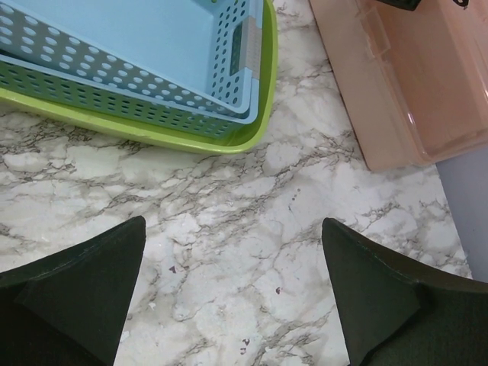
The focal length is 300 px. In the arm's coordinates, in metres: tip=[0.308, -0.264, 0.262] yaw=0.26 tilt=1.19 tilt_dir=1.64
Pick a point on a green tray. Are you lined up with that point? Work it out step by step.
Green tray: at (246, 137)
Where the gripper would land if lowered vertically: (153, 251)
Offset right in the image ≈ 0.094 m
Offset up in the image ≈ 0.142 m
Image right, in the arm's axes = (cos(yaw), sin(yaw)) = (cos(0.26), sin(0.26)) = (0.966, 0.257)
Image up, in the arm's axes = (-sin(yaw), cos(yaw)) = (-0.257, 0.966)
Move = offset right * image right + offset up * image up = 0.094 * (0.966, 0.257) + 0.142 * (-0.257, 0.966) = (0.054, 0.161) m
Goal = tip + move = (0.308, -0.264) + (0.054, 0.161) = (0.362, -0.103) m
Length of the move = sqrt(0.054^2 + 0.161^2) = 0.170 m
Lined up (within 0.02 m)? 0.170 >= 0.02, so no
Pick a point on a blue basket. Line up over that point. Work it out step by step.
Blue basket: at (191, 52)
Where the gripper would land if lowered vertically: (153, 251)
Offset right in the image ≈ 0.022 m
Offset up in the image ≈ 0.267 m
Image right, in the arm's axes = (cos(yaw), sin(yaw)) = (cos(0.26), sin(0.26)) = (0.966, 0.257)
Image up, in the arm's axes = (-sin(yaw), cos(yaw)) = (-0.257, 0.966)
Move = offset right * image right + offset up * image up = 0.022 * (0.966, 0.257) + 0.267 * (-0.257, 0.966) = (-0.047, 0.264) m
Goal = tip + move = (0.308, -0.264) + (-0.047, 0.264) = (0.261, 0.000) m
Length of the move = sqrt((-0.047)^2 + 0.264^2) = 0.268 m
Already lined up (within 0.02 m)? 0.268 >= 0.02, so no
